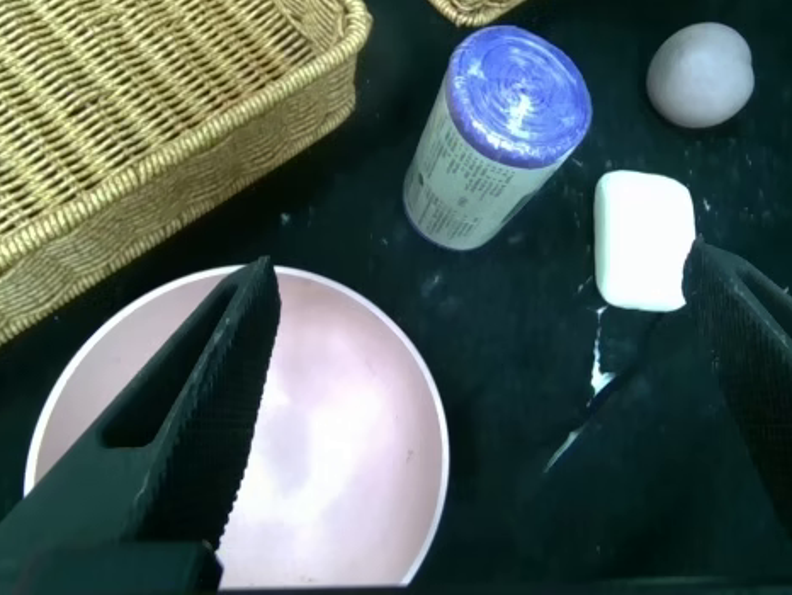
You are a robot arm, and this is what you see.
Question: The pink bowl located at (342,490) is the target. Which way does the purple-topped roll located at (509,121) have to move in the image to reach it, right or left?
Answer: Left

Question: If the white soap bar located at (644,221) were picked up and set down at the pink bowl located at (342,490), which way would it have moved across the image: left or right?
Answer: Left

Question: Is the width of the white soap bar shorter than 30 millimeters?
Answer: No

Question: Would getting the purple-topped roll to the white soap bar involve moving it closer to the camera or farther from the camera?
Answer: Farther

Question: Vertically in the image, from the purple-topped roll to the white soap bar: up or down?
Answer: Down

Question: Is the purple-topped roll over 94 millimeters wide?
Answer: No

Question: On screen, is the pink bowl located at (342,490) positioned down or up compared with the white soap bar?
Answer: Down

